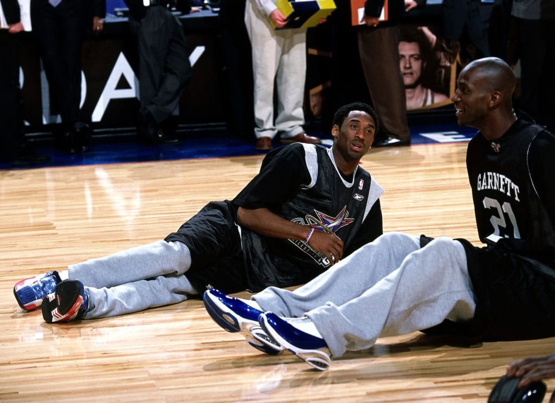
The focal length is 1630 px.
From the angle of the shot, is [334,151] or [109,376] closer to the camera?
[109,376]

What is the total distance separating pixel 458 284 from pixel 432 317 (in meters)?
0.13

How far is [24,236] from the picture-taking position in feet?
28.0

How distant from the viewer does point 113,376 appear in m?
5.03

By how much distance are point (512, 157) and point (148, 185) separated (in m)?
5.83

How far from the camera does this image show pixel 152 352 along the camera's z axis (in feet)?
17.8

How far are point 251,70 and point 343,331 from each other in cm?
936

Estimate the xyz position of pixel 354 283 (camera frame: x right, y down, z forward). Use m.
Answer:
(0.24, 0.26, 5.12)

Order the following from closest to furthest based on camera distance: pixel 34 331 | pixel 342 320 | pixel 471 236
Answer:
pixel 342 320, pixel 34 331, pixel 471 236

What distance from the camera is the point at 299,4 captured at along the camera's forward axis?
1195cm

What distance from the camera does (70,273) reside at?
612 centimetres

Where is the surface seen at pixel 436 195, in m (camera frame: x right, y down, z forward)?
(0.95, -0.03, 9.75)

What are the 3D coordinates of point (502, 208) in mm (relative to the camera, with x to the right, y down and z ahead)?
(739, 22, 5363)

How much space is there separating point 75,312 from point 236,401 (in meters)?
1.43

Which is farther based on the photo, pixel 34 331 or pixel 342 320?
pixel 34 331

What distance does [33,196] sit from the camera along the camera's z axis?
10422 millimetres

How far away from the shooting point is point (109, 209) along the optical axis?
9.61m

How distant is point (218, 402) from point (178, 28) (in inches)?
361

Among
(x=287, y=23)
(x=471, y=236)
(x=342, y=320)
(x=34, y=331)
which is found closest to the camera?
(x=342, y=320)

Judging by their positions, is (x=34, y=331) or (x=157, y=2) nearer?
(x=34, y=331)

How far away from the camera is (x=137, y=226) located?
8.74m

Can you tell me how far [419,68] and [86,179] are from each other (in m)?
4.45

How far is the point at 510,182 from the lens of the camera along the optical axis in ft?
17.2
